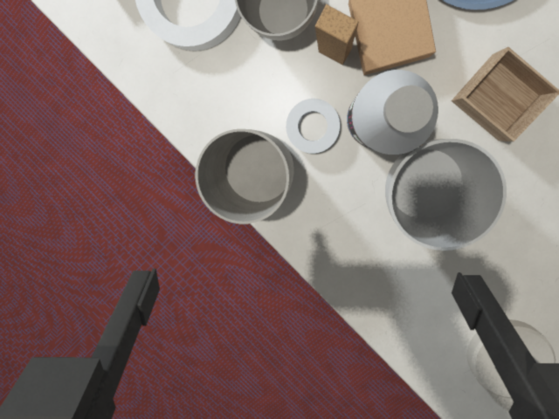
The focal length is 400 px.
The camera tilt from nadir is 13°.
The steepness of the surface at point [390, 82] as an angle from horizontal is 62°.
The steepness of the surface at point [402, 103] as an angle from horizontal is 0°.
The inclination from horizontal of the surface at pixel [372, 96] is 62°.
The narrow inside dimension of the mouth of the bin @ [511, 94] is 56 mm.
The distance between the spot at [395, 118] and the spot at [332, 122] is 171 mm.
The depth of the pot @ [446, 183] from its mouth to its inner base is 81 mm.
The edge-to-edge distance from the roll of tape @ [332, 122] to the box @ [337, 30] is 43 mm.
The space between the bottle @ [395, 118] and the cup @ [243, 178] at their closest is 66 mm.
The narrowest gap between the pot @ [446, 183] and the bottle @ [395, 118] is 6 mm.
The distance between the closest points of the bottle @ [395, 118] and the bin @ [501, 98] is 46 mm.
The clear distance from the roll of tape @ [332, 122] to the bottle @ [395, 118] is 8 mm.
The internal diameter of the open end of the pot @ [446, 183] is 97 mm.
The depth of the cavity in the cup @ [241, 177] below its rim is 91 mm.
